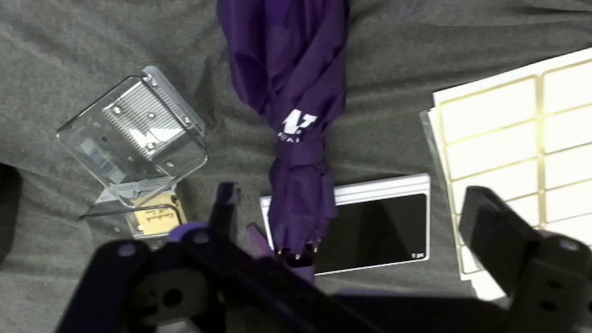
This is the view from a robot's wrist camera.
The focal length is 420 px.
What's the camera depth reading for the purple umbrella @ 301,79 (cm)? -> 34.6 cm.
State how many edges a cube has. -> A cube has 12 edges.
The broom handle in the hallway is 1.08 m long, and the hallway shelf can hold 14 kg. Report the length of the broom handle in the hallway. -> The broom handle is 1.08 m long.
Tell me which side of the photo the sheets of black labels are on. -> The right side, but the labels are white
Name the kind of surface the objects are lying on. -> Dark grey, wrinkled fabric
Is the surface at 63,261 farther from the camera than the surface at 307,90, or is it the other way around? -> The surface at 63,261.
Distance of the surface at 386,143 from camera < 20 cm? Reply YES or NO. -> NO.
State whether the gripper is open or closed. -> The gripper is open.
